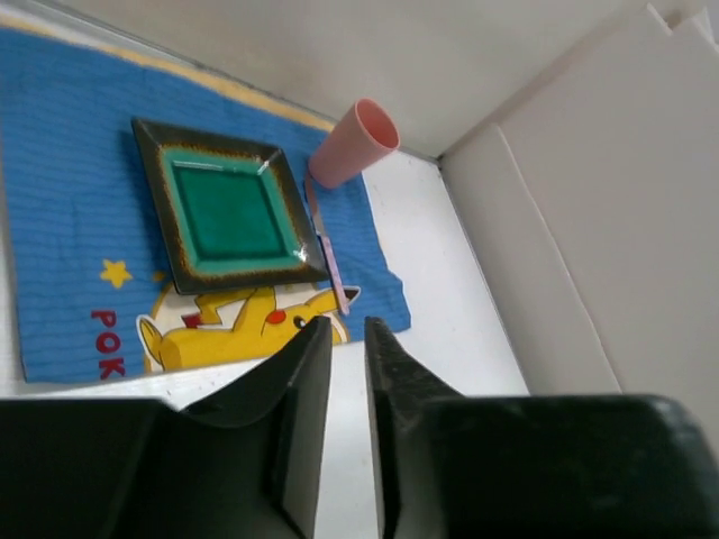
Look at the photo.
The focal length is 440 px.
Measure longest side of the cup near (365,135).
14.1 centimetres.
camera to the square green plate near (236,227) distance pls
51.8 centimetres.
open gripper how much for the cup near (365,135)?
7.1 centimetres.
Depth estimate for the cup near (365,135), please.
58.4 centimetres.
